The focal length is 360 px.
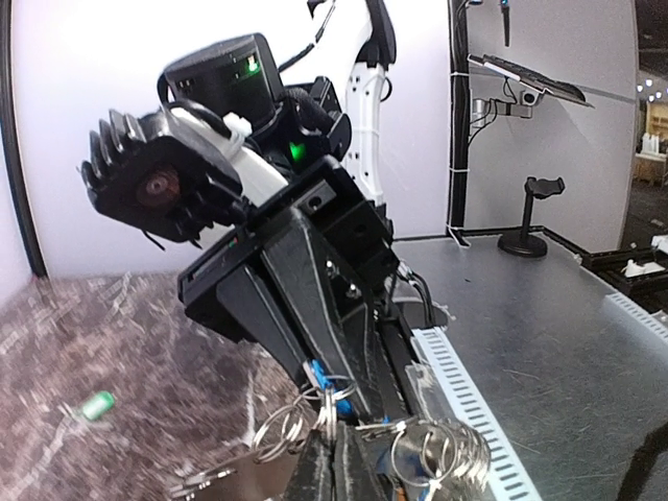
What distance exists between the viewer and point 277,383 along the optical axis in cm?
37.9

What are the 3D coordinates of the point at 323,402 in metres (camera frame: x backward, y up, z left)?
(-0.104, -0.046, 0.001)

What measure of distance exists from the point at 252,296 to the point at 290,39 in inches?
24.70

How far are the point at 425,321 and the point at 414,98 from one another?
1.471 ft

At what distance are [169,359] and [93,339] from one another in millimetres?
151

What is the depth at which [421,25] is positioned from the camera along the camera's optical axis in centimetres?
60.2

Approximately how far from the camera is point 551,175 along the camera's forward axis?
944 millimetres

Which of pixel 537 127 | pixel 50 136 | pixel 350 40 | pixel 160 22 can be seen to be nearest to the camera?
pixel 350 40

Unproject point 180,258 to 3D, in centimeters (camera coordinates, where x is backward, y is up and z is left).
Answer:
(-75.0, -1.3, 32.2)

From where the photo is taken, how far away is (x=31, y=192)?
2.151 ft

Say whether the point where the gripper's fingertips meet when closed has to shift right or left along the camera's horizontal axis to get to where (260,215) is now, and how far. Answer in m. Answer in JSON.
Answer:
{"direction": "left", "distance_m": 0.031}

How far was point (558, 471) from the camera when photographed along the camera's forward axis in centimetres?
22.7

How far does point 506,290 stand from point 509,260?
0.135 m

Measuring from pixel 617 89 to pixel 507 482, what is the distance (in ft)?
4.260

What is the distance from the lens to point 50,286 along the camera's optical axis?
614 millimetres

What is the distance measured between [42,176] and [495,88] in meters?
1.107

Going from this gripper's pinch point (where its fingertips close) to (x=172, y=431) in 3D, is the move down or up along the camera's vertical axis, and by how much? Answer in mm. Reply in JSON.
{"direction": "down", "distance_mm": 126}

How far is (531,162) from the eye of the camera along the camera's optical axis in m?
0.920

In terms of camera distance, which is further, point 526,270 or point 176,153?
point 526,270

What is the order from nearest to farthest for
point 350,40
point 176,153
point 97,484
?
point 176,153 → point 97,484 → point 350,40

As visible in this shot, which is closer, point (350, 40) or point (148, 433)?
point (148, 433)

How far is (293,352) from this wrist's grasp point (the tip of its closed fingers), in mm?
39

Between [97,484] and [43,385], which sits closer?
[97,484]

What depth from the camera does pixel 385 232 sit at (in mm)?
172

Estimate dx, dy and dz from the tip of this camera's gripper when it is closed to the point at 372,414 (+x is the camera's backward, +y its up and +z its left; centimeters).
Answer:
(-2.0, -0.1, -1.3)

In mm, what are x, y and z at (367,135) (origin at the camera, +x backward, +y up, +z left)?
(-449, 153, -55)

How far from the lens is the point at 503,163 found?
0.913 m
